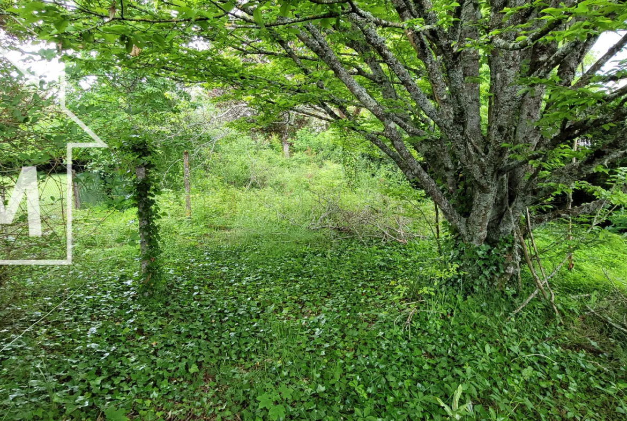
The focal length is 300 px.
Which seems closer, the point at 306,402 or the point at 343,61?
the point at 306,402

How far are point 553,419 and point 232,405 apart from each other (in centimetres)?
222

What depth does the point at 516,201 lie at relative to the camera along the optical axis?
10.3 ft

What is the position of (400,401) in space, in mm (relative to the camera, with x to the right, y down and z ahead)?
(632, 1385, 2146)

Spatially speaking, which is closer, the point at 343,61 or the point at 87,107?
the point at 87,107

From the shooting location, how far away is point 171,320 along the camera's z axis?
127 inches

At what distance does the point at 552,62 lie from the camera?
8.00ft

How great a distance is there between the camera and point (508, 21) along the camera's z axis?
97.7 inches

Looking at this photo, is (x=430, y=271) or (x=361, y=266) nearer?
(x=430, y=271)

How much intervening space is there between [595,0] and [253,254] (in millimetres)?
4948

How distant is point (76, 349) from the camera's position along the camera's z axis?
2621 millimetres

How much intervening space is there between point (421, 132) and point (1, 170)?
12.3 feet

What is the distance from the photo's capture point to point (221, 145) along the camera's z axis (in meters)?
10.8

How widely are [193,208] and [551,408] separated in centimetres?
793

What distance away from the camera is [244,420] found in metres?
2.09

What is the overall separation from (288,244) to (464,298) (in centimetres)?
325

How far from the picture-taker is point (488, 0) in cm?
275

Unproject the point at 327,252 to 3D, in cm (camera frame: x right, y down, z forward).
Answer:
(25, 74, 524)

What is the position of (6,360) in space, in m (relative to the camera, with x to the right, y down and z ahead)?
(-2.49, 1.21, 2.40)

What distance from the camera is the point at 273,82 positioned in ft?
11.4

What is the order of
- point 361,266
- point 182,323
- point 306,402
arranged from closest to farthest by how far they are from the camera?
point 306,402 → point 182,323 → point 361,266

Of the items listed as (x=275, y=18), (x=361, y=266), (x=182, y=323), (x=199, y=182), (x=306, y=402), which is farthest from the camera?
(x=199, y=182)

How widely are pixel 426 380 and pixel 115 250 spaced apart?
558cm
